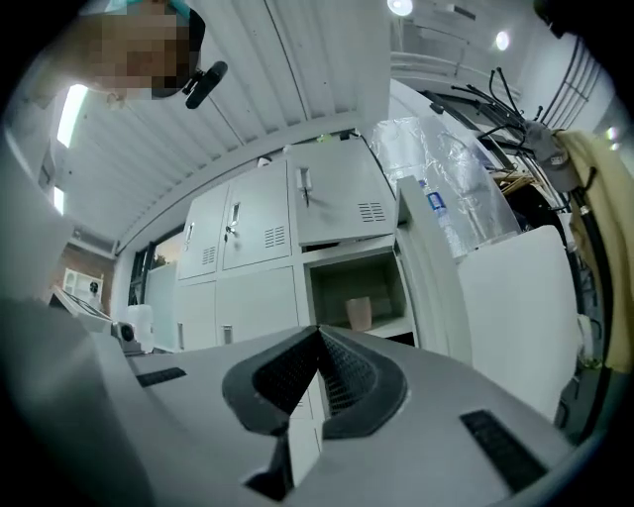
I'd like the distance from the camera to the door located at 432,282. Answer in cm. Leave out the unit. 15.5
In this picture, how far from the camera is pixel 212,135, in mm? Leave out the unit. 1094
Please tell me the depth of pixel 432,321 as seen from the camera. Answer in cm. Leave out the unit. 16.1
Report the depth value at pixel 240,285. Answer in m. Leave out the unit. 0.417
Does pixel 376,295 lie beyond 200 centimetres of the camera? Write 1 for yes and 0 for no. 0
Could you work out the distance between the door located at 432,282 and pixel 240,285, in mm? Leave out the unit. 460
